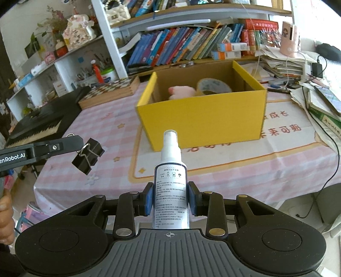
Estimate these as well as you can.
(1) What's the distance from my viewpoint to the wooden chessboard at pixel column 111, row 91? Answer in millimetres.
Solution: 613 mm.
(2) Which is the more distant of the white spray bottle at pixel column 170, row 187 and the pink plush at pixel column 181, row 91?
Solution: The pink plush.
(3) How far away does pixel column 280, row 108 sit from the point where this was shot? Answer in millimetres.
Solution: 367 mm.
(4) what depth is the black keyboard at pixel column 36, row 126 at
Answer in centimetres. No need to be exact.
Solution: 69 cm.
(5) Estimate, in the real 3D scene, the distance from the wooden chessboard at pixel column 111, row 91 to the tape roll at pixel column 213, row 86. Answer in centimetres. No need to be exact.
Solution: 45 cm.
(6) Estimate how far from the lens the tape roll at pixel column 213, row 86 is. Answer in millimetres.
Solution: 354 mm.
